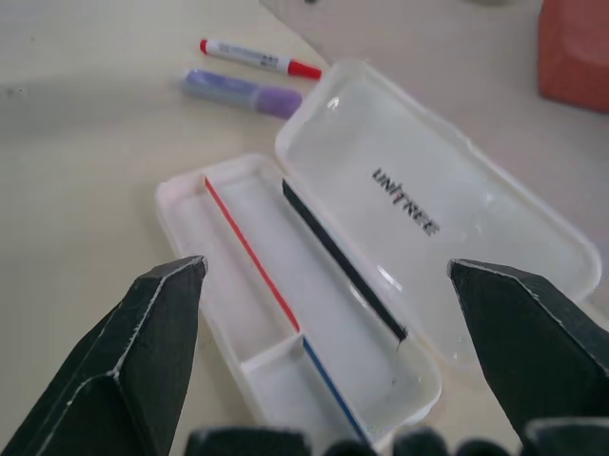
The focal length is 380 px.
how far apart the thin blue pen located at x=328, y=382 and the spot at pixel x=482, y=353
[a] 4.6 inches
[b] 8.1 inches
[a] 4.6 inches

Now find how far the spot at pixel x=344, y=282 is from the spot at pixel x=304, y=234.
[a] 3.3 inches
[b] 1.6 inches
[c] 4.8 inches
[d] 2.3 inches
[b] 1.6 inches

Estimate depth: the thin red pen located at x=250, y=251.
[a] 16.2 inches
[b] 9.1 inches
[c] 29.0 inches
[b] 9.1 inches

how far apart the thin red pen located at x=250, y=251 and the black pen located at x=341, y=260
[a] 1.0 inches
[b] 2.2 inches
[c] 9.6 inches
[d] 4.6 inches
[b] 2.2 inches

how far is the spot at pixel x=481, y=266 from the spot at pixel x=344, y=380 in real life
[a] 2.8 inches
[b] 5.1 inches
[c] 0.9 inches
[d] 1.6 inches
[b] 5.1 inches

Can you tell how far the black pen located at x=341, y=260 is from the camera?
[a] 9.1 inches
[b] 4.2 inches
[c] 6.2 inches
[a] 9.1 inches

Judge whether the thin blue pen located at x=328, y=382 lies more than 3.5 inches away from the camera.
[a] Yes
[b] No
[a] Yes

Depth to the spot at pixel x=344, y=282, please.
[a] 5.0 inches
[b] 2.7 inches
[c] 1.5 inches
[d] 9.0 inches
[d] 9.0 inches

